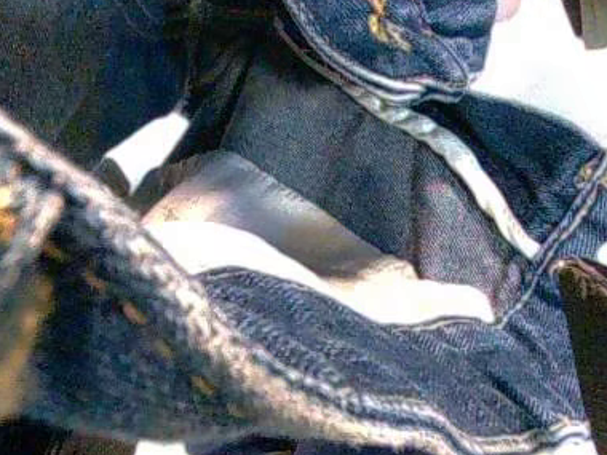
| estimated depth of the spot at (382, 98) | 8.0 inches |
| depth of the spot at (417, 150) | 8.4 inches |
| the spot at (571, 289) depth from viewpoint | 4.1 inches |
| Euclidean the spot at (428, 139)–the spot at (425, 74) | 0.9 inches |
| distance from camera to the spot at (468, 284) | 7.6 inches |
